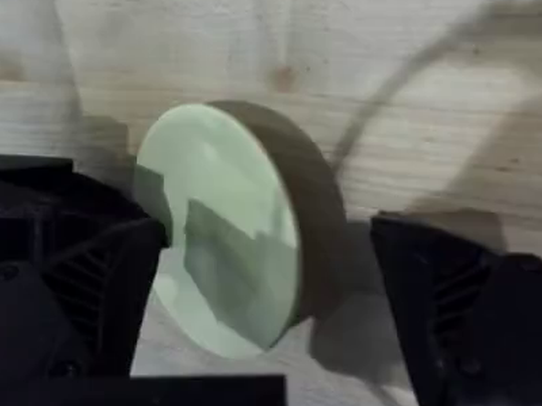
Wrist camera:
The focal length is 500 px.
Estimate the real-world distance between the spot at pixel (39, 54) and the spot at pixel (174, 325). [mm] Around 168 mm.
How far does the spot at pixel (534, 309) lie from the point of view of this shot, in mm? 169 mm.
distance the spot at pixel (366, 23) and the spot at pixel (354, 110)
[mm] Looks like 34 mm.
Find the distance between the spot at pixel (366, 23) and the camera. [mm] The camera is 194 mm from the spot at pixel (366, 23).
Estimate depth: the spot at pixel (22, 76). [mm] I'd say 281 mm.
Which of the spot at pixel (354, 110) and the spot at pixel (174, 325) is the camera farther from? The spot at pixel (174, 325) is deeper.
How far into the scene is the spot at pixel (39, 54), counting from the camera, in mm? I'd estimate 272 mm.
